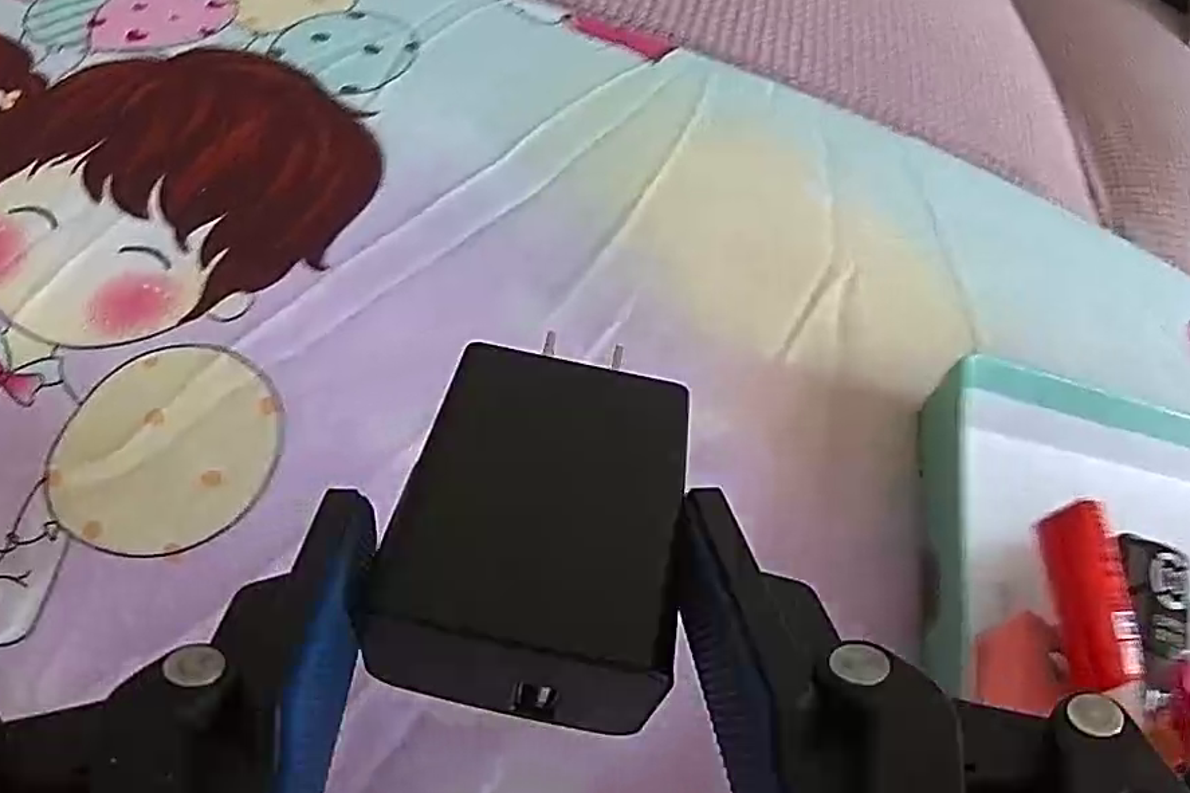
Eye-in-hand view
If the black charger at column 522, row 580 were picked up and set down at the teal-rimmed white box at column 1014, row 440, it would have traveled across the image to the right.
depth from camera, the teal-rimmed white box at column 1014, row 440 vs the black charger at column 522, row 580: farther
